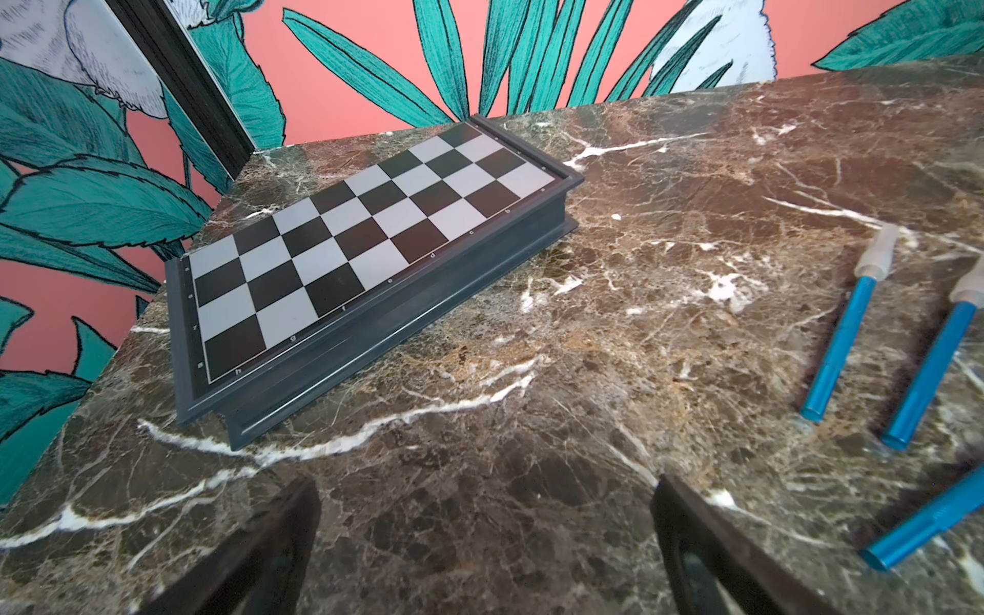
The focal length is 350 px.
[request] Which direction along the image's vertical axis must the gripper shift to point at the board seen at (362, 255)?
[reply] up
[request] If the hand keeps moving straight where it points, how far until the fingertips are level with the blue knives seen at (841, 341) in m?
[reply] 0.081 metres
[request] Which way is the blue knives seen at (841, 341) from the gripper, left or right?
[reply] right
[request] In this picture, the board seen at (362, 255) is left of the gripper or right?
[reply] left
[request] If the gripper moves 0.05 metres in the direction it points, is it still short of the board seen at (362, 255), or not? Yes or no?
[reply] yes
